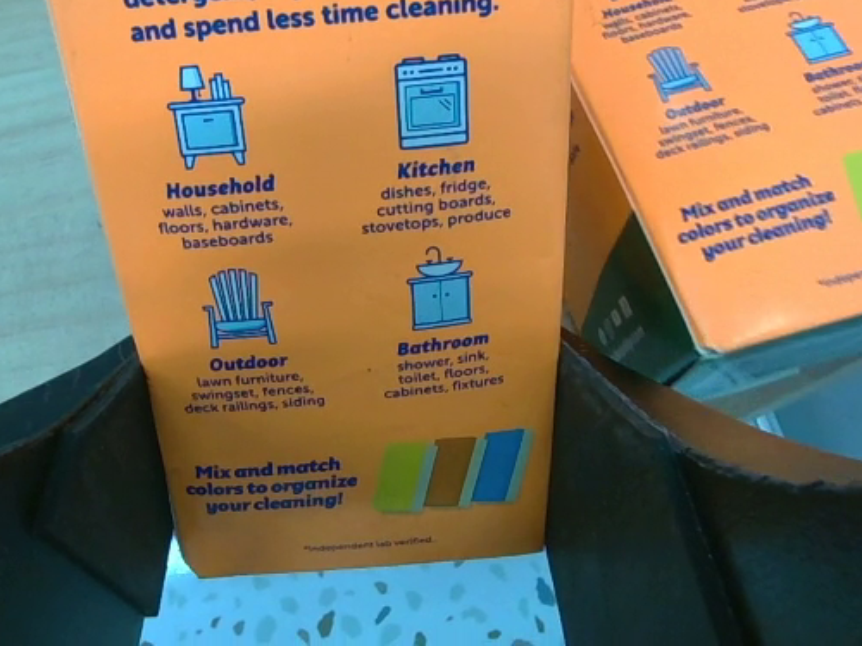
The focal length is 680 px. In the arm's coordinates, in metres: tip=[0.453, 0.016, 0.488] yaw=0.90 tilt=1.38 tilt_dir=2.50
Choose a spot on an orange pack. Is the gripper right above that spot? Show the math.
Orange pack: pixel (309, 16)
Where the gripper would land: (357, 324)
Gap right in the picture ≈ 0.005 m (as if seen from straight overhead; perspective puts the point's pixel left of the landing spot)
Gap up in the picture ≈ 0.013 m
Picture right, in the arm's axes = (cos(yaw), sin(yaw)) = (cos(0.90), sin(0.90)) = (0.622, 0.783)
Picture up, in the arm's axes = (-sin(yaw), cos(yaw)) = (-0.783, 0.622)
Move = gap right × picture right + gap up × picture up = 0.005 × (0.622, 0.783) + 0.013 × (-0.783, 0.622) = (-0.007, 0.012) m
Target = tip + move = (0.453, 0.016) + (-0.007, 0.012) = (0.446, 0.028) m
Distance to move = √((-0.007)² + 0.012²) = 0.014 m
Lined up (within 0.02 m)? 0.014 < 0.02, so yes
